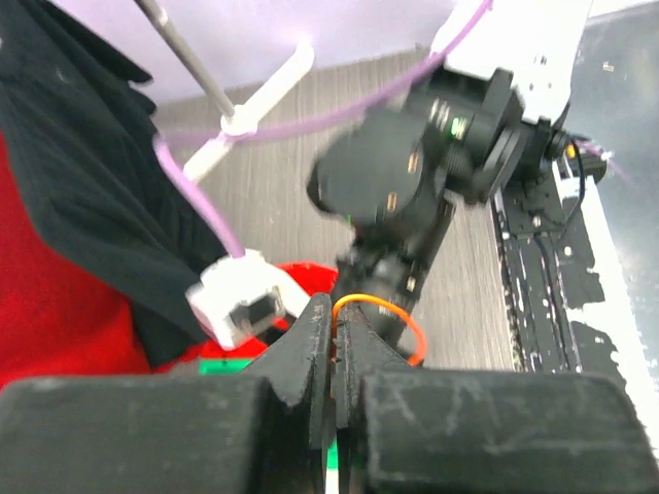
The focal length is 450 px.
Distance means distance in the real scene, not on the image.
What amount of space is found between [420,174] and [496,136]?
0.095 meters

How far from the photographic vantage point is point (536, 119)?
459 mm

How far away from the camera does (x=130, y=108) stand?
0.645 metres

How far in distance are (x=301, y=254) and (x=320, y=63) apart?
374 millimetres

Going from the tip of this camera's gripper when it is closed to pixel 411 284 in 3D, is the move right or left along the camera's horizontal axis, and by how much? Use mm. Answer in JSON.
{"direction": "right", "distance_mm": 51}

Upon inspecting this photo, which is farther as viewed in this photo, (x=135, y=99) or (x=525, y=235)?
(x=135, y=99)

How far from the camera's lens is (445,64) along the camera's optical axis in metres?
0.288

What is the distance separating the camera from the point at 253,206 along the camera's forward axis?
732 millimetres

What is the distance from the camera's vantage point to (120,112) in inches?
24.65

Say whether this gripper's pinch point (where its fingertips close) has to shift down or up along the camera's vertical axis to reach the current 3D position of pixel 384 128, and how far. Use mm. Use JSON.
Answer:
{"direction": "up", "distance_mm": 78}

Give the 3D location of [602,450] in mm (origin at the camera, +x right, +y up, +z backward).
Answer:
(19, -14, -31)

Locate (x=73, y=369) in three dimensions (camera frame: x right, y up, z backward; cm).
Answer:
(-26.5, -12.8, -46.2)

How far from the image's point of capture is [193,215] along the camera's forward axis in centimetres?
71.9

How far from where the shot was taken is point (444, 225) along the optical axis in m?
0.296

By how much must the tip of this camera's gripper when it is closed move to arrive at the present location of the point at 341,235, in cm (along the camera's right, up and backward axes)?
(1.7, 3.6, -51.7)

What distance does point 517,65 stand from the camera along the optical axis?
27.1 centimetres

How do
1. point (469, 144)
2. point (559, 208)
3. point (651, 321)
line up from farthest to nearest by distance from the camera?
point (559, 208) > point (651, 321) > point (469, 144)

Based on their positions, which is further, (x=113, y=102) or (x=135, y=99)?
(x=135, y=99)

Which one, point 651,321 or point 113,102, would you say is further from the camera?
point 113,102

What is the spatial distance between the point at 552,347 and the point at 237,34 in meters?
0.696

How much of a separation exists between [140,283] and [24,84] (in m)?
0.206

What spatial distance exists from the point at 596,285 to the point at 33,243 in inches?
25.40

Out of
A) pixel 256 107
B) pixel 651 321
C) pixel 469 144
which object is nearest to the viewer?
pixel 469 144

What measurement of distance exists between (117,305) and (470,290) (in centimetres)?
48.0

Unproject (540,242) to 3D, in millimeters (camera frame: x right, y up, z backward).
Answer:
(275, 6, -573)

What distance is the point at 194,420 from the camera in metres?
0.033

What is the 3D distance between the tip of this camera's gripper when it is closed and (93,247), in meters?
0.276
